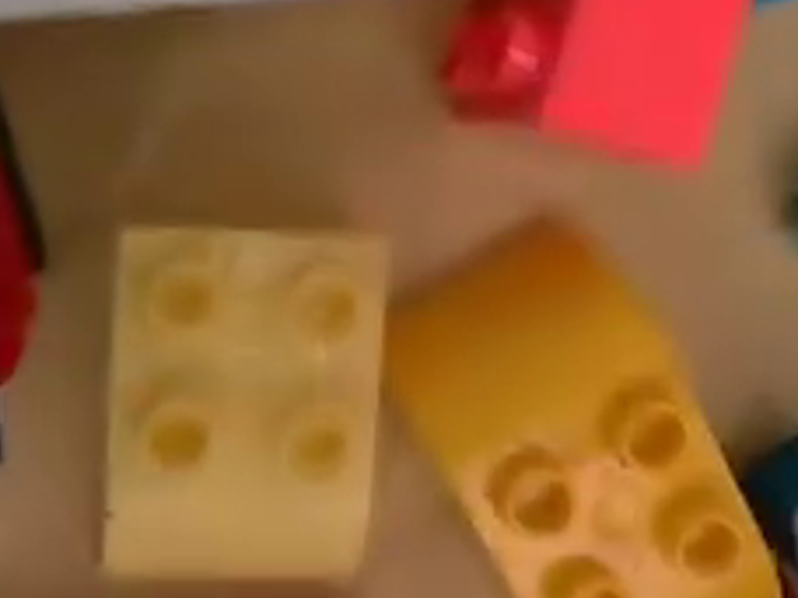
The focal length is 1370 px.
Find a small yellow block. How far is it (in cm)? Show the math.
Position in the image: (243, 351)
Edges: (236, 576), (253, 231)
Size in pixels = sqrt((253 - 236)^2 + (576 - 231)^2) = 345 px
True size ≈ 4.4 cm
Distance = focal length * true size / size in pixels = 1370 * 4.4 / 345 = 17.5 cm
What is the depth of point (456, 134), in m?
0.181
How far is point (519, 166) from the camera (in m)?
0.183
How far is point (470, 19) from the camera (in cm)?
16.8
